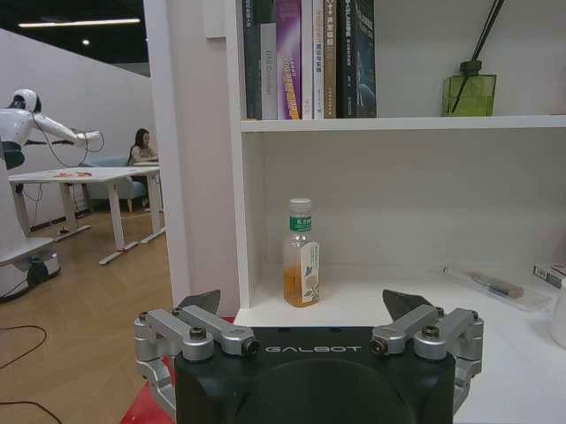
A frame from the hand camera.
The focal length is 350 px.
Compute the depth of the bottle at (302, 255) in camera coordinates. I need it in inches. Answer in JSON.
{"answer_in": 25.0}
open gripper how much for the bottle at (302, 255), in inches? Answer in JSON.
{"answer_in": 2.6}
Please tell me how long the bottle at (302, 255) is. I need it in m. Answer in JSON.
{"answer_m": 0.204}
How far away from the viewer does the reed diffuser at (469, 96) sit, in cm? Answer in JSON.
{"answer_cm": 72.2}
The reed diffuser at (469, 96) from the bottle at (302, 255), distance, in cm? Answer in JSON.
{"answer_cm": 48.6}
